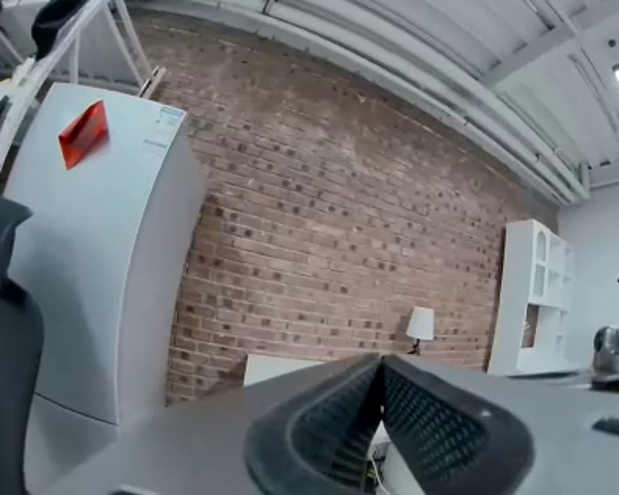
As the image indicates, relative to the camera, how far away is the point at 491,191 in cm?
159.6

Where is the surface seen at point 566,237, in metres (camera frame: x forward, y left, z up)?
(1.709, -2.972, 0.107)

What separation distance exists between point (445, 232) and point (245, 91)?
61.62 inches

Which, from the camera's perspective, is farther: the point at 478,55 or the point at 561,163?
the point at 561,163

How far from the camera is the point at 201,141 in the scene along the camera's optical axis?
117.8cm

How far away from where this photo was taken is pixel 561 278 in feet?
4.455

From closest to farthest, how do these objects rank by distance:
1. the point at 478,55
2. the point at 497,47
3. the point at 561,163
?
the point at 497,47, the point at 478,55, the point at 561,163

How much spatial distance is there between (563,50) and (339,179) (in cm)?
168.0

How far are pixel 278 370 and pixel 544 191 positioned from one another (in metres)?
3.174

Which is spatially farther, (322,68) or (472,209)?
(472,209)

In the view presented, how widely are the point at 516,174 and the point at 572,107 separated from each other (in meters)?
0.876

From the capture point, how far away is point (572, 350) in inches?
54.14

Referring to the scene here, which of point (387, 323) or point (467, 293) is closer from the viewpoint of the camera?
point (387, 323)

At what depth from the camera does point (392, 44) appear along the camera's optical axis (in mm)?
1111

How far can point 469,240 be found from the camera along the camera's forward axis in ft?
4.919

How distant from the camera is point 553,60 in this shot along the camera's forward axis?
2.304 ft

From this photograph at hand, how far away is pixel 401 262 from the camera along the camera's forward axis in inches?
53.79

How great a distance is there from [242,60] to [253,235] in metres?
1.061

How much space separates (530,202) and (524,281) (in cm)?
115.0

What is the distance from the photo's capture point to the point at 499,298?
153.6cm

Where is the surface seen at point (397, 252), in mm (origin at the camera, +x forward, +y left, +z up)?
(1362, -527, -35)

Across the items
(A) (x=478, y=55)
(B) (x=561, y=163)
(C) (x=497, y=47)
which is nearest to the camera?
(C) (x=497, y=47)

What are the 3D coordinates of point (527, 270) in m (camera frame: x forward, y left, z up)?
(1.256, -1.587, -0.189)
